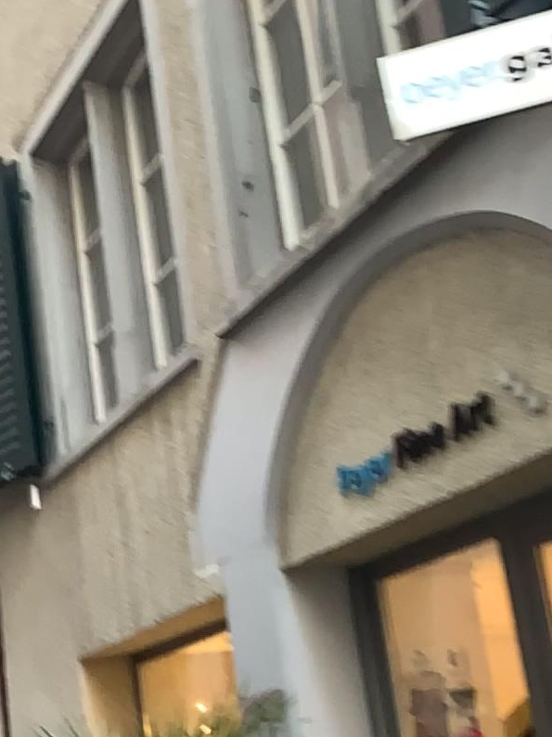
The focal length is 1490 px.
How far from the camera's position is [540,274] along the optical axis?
3.63 meters

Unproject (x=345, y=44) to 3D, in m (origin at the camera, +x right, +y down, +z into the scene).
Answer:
(0.22, -1.04, 4.82)

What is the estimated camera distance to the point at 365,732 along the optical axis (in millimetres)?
4664

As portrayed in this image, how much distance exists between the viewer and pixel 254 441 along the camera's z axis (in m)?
4.84

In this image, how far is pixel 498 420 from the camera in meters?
3.79

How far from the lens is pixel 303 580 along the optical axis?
466cm

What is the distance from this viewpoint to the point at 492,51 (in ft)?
9.81

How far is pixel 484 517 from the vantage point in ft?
13.2

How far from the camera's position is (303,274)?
15.3 feet

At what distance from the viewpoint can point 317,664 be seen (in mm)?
4679
